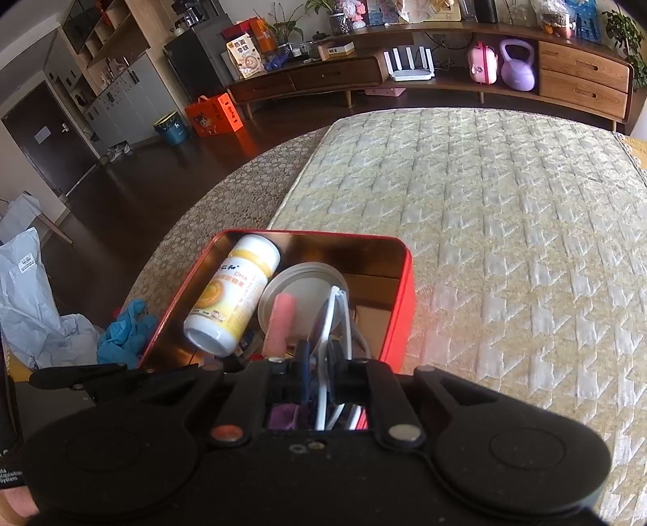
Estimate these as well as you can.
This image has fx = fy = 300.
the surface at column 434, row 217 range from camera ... 28cm.
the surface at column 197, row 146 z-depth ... 211cm.
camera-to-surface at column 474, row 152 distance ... 33cm.
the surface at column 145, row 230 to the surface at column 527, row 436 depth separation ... 156cm.
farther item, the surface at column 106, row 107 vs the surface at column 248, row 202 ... The surface at column 106, row 107.
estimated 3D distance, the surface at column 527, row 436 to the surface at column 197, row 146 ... 253cm.
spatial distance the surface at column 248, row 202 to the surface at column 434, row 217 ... 26cm.
